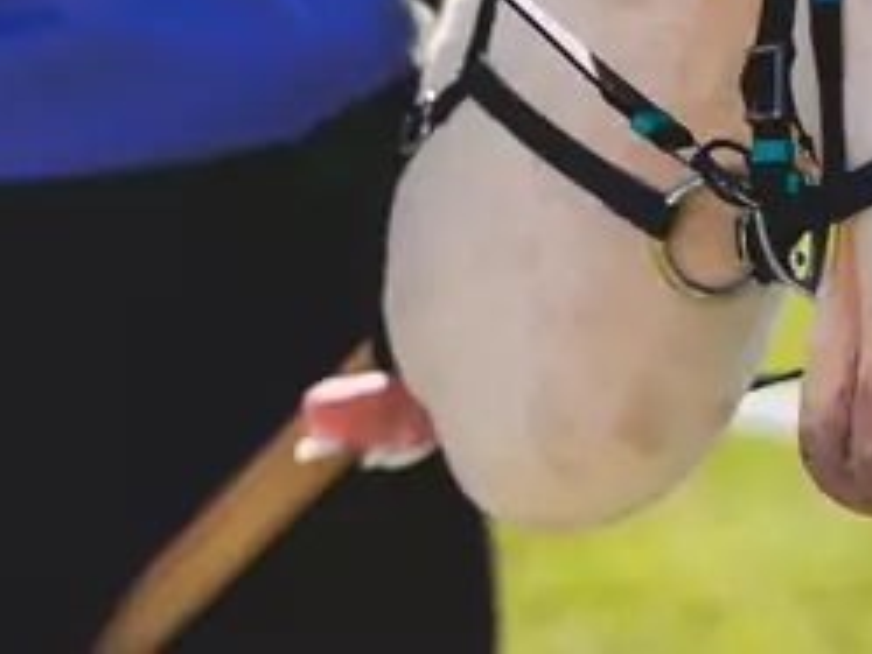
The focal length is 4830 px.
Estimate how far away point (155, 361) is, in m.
1.81
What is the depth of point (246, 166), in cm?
181.9
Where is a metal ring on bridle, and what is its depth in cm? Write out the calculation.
Pixel: (677, 271)
Edges: (674, 190), (709, 299)
Size in the image = sqrt((709 - 674)**2 + (299 - 190)**2) = 114 px
True size ~ 3.8 cm
Distance from the camera = focal length * true size / size in the image = 4830 * 3.8 / 114 = 161.0 cm
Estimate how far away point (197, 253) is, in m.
1.81
